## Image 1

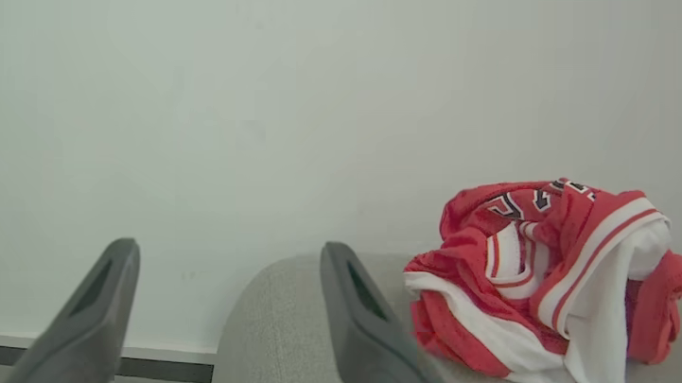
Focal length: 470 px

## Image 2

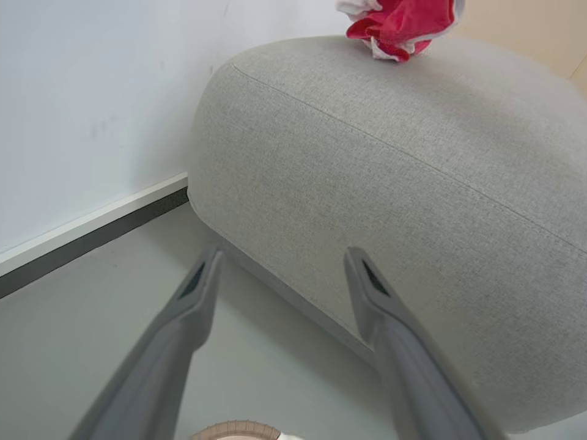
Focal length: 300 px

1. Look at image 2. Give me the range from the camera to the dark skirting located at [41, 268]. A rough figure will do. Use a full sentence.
From the lens, the dark skirting located at [41, 268] is about 40 cm away.
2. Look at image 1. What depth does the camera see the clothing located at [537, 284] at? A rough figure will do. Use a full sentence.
From where the picture was taken, the clothing located at [537, 284] is about 36 cm away.
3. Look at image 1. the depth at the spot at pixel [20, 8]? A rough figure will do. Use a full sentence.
The camera is separated from the spot at pixel [20, 8] by 44 cm.
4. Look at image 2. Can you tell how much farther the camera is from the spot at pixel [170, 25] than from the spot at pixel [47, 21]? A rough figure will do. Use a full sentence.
The range offset of the spot at pixel [170, 25] beyond the spot at pixel [47, 21] is 11 cm.
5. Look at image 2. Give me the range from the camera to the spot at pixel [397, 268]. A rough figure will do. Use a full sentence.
The distance between the lens and the spot at pixel [397, 268] is 29 cm.
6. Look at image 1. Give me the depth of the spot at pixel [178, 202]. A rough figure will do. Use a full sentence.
The spot at pixel [178, 202] appears at a camera distance of 58 cm.
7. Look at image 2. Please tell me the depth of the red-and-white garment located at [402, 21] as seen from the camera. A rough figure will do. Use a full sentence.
The depth of the red-and-white garment located at [402, 21] is 32 cm.
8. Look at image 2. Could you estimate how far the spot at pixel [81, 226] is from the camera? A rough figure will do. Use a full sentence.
From the lens, the spot at pixel [81, 226] is about 42 cm away.
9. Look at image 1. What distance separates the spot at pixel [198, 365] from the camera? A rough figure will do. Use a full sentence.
The scene depth at the spot at pixel [198, 365] is 68 cm.
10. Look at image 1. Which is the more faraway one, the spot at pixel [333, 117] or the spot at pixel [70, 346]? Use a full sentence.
Checking the spot at pixel [333, 117] against the spot at pixel [70, 346], the farther from the camera turns out to be the spot at pixel [333, 117].
